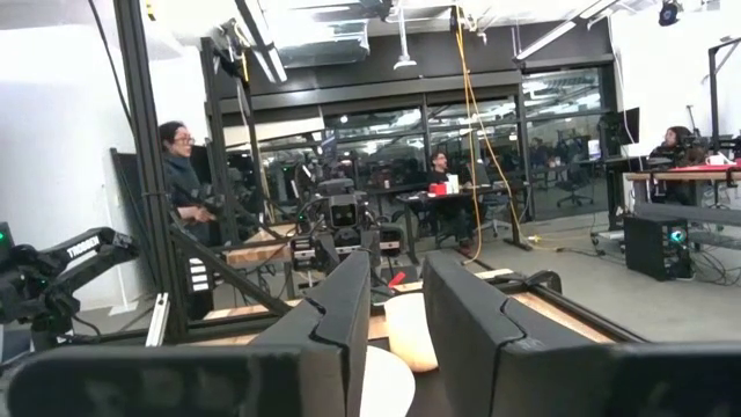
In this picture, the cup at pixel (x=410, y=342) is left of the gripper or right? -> Confirmed: right.
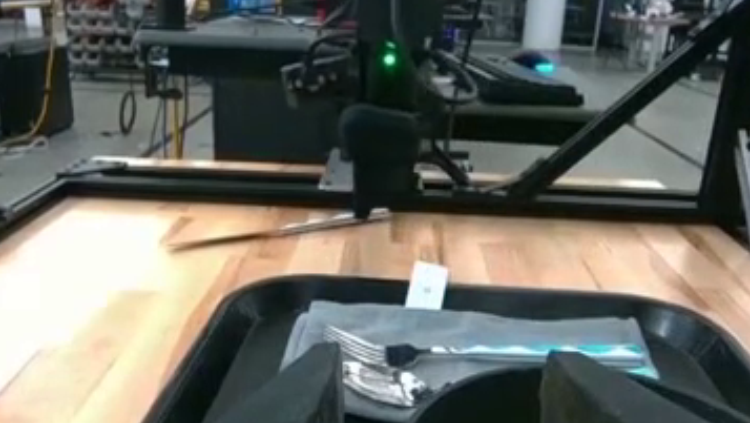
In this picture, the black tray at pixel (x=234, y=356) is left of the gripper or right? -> Confirmed: left.
